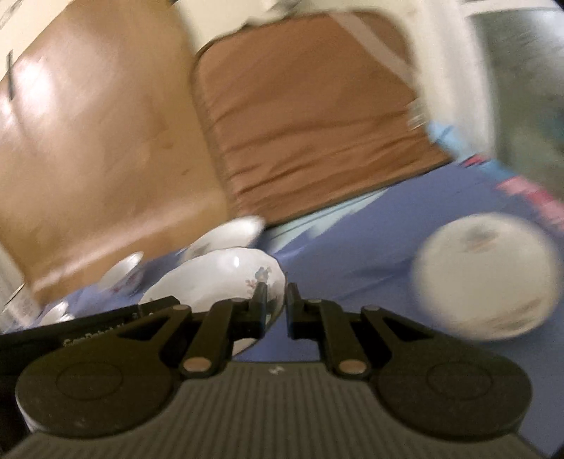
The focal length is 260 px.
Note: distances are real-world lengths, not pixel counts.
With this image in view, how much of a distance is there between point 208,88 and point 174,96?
0.059 meters

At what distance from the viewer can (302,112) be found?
370mm

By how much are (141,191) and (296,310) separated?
1.406 ft

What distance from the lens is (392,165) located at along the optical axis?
1.191 feet

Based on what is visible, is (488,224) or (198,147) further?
(198,147)

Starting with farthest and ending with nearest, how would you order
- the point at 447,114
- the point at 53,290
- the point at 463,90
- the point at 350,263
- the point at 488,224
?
the point at 53,290 → the point at 447,114 → the point at 463,90 → the point at 350,263 → the point at 488,224

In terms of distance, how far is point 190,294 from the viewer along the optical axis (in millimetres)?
177

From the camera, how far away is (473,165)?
0.267 meters

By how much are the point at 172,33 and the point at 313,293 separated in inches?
16.24

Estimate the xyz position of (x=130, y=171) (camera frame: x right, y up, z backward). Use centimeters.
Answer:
(-25.8, 10.1, -40.9)

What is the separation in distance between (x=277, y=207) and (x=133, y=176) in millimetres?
265

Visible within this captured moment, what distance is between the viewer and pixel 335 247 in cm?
25.3

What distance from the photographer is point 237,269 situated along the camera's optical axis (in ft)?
0.573

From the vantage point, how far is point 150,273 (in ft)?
1.238

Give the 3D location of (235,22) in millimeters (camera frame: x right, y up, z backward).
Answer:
(-62, 316, -311)

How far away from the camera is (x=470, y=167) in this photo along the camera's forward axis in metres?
0.268

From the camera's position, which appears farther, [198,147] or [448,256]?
[198,147]
